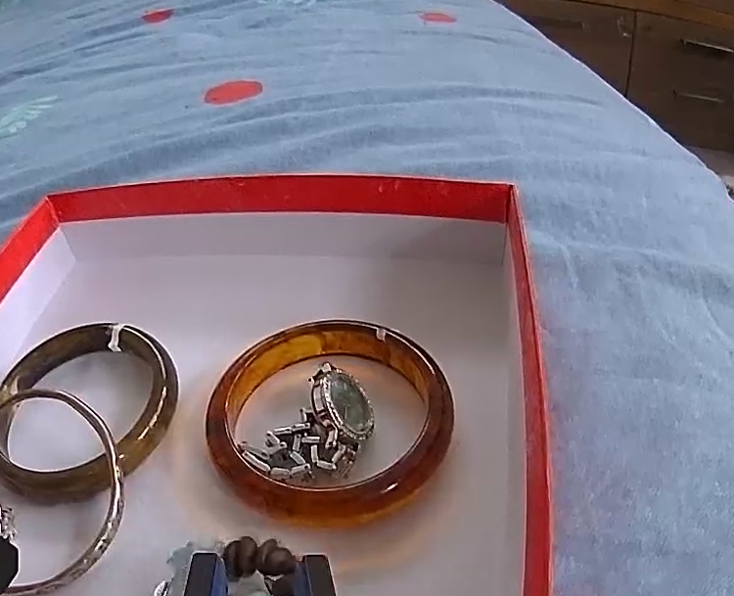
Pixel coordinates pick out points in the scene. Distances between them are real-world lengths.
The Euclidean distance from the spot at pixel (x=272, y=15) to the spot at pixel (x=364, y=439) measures 60.4 centimetres.
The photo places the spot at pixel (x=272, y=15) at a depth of 64.1 centimetres.
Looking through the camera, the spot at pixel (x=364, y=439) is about 17.5 centimetres away.
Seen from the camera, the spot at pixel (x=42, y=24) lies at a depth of 80.9 centimetres.
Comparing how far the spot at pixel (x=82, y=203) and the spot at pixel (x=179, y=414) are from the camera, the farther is the spot at pixel (x=82, y=203).
